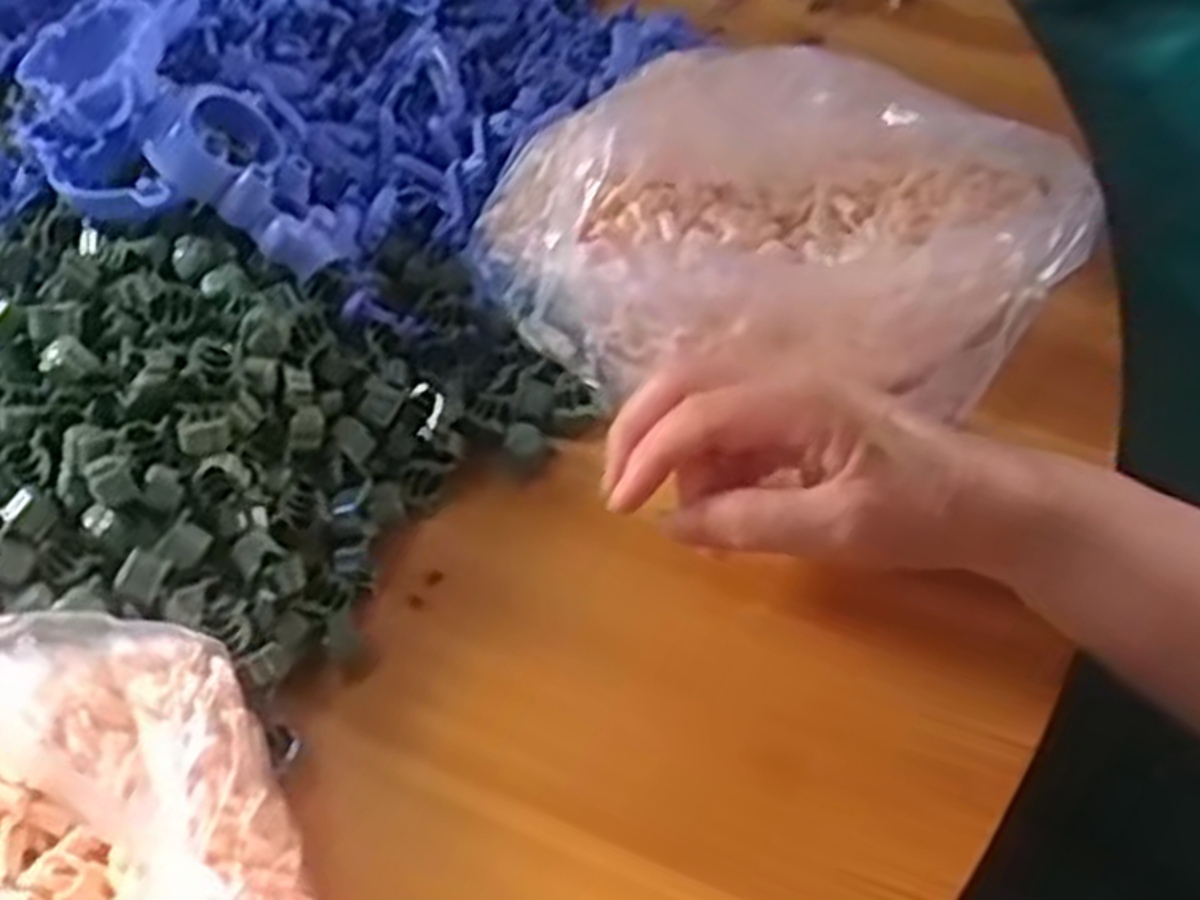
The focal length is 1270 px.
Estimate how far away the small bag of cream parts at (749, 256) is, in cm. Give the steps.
Endpoints: (479, 216), (1097, 240)
True size ≈ 24.7 cm
Size in the image = √((1097 - 479)² + (240 - 216)²) = 618 px
Distance = focal length × true size / size in the image = 1270 × 24.7 / 618 = 50.8 cm
